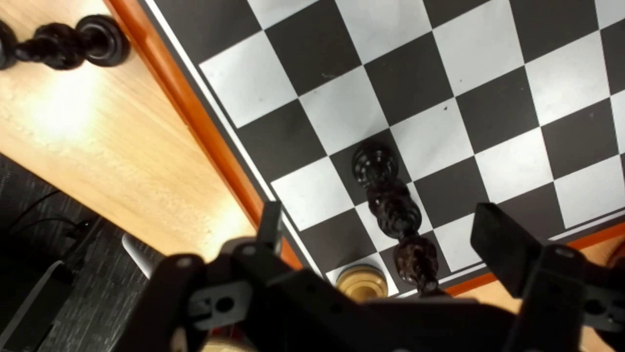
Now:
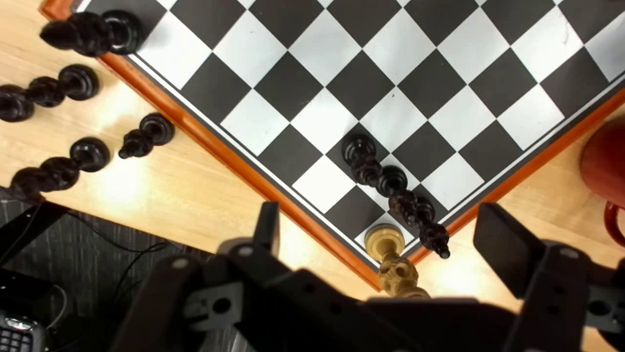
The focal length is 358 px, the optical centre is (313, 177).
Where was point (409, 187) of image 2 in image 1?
[419, 230]
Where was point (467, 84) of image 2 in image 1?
[539, 126]
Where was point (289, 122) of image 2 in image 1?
[297, 96]
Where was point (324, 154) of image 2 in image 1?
[328, 155]
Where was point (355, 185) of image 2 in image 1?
[353, 207]
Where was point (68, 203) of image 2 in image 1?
out of view
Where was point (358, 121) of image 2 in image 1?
[389, 126]
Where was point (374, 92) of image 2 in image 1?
[423, 95]
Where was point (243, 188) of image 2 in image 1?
[203, 164]
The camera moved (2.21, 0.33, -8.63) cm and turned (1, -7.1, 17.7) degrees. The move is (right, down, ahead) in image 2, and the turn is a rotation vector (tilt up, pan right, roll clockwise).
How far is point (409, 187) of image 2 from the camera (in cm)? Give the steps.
In image 1: (419, 230)
Lens distortion: small
Corrected for the turn = (419, 230) rotated by (-1, 7.1, -17.7) degrees = (482, 195)
Shift in x = 482 - 409 = 73 px
Pixels from centre = 482 - 313 = 169 px
Depth = (focal length * move right - pixels from centre * move ahead) / shift = (358 * 2.21 - 169 * (-8.63)) / 73 = (791.18 - (-1458.47)) / 73 = 2249.65 / 73 = 30.8 cm
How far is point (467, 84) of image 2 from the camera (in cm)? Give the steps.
In image 1: (539, 126)
Lens distortion: small
Corrected for the turn = (539, 126) rotated by (-1, 7.1, -17.7) degrees = (576, 49)
Shift in x = 576 - 467 = 109 px
Pixels from centre = 576 - 313 = 263 px
Depth = (focal length * move right - pixels from centre * move ahead) / shift = (358 * 2.21 - 263 * (-8.63)) / 109 = (791.18 - (-2269.69)) / 109 = 3060.87 / 109 = 28.1 cm
